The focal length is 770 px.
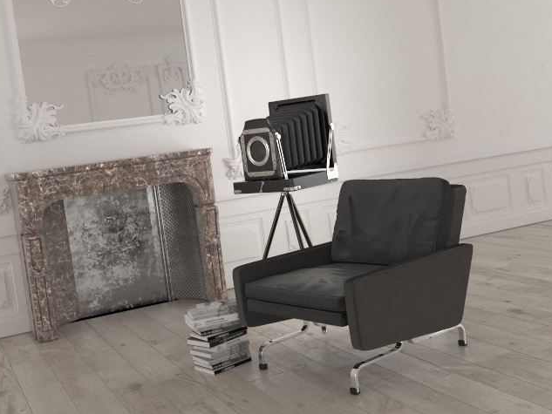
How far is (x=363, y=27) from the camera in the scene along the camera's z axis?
23.4 feet

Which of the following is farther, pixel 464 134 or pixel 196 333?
pixel 464 134

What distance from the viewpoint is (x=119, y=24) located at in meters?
6.18

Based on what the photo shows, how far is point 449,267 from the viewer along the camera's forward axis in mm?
4113

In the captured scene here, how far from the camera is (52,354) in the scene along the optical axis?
5.27m

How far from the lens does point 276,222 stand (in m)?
5.16

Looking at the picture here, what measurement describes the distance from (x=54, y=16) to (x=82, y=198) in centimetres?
145

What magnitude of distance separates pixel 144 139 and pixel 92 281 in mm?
1229

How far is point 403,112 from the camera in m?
7.36

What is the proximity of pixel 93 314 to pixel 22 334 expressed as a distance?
0.60 m

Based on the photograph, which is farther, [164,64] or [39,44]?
[164,64]

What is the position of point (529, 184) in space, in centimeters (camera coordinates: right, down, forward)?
(263, -24, 802)

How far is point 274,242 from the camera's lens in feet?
22.4

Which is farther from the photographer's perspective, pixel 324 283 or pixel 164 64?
pixel 164 64

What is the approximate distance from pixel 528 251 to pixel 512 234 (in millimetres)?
899

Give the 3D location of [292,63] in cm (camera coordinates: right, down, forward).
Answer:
(15, -129, 684)

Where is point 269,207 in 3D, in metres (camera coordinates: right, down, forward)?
(-0.05, 0.01, 6.79)

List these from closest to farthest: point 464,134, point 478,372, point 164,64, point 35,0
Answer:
point 478,372, point 35,0, point 164,64, point 464,134

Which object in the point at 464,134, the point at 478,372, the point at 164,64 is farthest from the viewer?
the point at 464,134

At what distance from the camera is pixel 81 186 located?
5.65 meters

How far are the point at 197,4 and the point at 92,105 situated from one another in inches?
49.3

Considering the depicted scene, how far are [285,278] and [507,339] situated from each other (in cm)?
132

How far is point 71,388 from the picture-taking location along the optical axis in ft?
14.7
